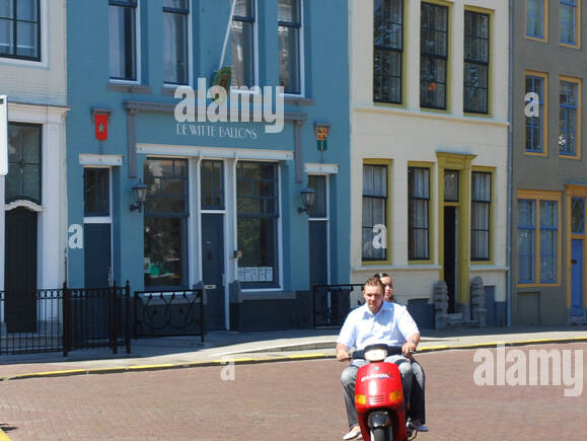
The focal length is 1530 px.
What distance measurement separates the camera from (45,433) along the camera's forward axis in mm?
15104

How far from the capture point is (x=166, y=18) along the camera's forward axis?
105 ft

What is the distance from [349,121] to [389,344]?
74.8 feet

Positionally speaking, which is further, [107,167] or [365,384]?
[107,167]

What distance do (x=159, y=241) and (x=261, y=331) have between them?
3.27m

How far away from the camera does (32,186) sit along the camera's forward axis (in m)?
29.0

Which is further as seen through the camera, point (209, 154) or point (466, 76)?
point (466, 76)

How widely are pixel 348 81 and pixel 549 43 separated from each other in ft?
31.1

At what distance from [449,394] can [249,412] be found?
136 inches

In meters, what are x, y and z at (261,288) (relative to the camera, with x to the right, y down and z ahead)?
(-0.72, 1.50, 33.79)

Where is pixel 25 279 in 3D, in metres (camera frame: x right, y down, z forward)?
(-5.09, 1.12, 28.94)

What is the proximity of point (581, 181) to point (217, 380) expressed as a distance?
24377 mm

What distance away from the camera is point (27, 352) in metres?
26.5

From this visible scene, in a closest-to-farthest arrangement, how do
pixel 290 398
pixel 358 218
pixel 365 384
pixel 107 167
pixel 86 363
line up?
pixel 365 384 < pixel 290 398 < pixel 86 363 < pixel 107 167 < pixel 358 218

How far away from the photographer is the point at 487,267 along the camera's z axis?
40281mm

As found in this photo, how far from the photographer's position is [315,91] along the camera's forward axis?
34.9 m

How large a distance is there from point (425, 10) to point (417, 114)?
2.70m

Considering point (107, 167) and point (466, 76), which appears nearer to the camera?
point (107, 167)

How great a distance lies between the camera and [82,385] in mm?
20565

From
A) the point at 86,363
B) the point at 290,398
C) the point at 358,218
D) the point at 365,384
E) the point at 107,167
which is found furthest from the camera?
the point at 358,218

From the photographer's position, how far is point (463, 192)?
130ft

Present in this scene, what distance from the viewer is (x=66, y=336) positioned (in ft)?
84.3

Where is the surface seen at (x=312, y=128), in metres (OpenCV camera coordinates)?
(0.44, -2.11, 34.87)
